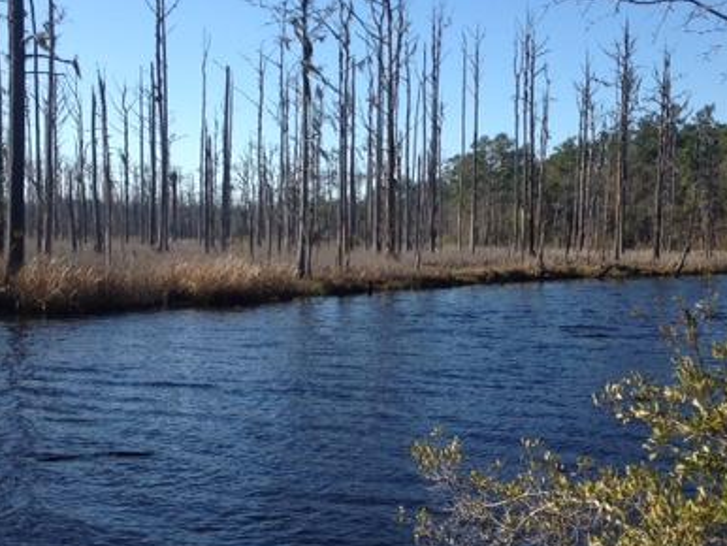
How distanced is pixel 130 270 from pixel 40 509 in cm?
1712

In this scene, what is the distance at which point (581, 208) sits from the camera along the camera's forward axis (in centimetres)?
5667

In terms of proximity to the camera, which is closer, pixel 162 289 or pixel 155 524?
pixel 155 524

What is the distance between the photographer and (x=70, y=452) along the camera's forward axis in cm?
910

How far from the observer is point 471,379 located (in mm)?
13680

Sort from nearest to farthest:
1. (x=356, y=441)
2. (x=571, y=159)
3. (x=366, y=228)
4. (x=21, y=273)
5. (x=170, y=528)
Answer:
1. (x=170, y=528)
2. (x=356, y=441)
3. (x=21, y=273)
4. (x=366, y=228)
5. (x=571, y=159)

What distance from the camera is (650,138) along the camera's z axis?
76541 millimetres

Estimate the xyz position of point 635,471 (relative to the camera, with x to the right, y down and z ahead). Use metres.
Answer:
(1.04, 0.76, 3.58)

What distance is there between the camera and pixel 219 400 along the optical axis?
39.5 feet

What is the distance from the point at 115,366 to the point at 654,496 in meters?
11.9

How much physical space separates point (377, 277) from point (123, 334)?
1473 cm

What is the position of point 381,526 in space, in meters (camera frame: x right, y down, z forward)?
(0.13, 1.88, 7.00)

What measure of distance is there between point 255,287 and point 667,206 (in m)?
51.2

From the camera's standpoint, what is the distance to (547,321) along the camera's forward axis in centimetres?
2210

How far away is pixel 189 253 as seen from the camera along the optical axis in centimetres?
3403

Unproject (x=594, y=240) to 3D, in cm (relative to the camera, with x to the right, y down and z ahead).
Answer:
(1472, -210, 6043)

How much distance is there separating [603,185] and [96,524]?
59840 millimetres

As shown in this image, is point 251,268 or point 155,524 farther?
point 251,268

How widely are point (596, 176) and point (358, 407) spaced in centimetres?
5856

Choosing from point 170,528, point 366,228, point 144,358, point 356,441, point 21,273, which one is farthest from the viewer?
point 366,228

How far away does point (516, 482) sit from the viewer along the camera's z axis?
418cm

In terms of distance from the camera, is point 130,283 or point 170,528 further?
point 130,283

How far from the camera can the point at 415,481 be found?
822cm
